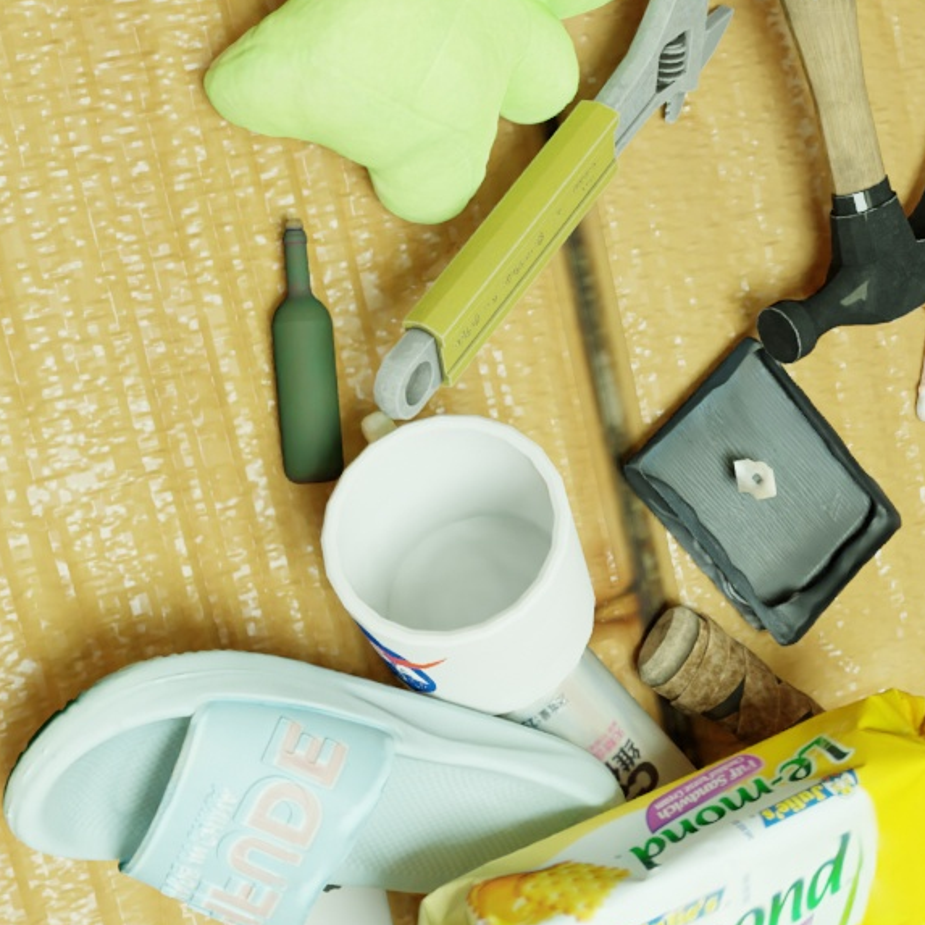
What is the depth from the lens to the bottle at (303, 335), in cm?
59.8
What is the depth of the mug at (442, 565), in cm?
57.9
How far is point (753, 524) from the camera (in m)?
0.657
